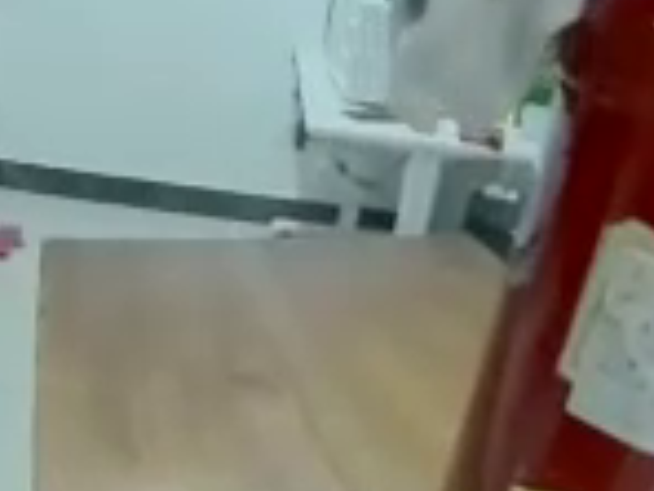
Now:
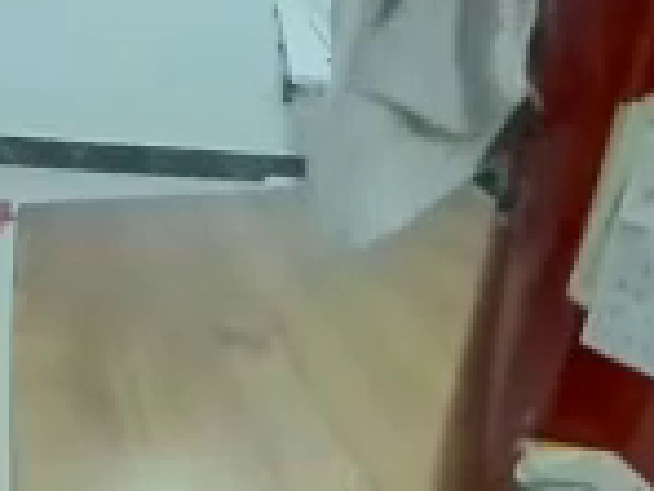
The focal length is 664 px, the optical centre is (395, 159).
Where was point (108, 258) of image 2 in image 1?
[129, 295]
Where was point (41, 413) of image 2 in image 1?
[64, 440]
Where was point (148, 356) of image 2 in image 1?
[165, 391]
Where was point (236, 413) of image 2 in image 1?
[247, 451]
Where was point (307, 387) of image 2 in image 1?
[314, 430]
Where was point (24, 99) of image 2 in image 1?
[42, 125]
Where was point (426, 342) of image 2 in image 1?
[428, 394]
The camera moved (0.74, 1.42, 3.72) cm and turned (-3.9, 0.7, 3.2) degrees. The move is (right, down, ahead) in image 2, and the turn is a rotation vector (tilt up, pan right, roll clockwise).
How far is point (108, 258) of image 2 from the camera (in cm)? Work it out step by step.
Same point in image 1: (129, 295)
Lens distortion: too large to triangulate
Depth by eye ≈ 62.7 cm
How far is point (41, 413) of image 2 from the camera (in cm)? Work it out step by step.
Same point in image 1: (64, 440)
Lens distortion: too large to triangulate
Depth by eye ≈ 42.4 cm
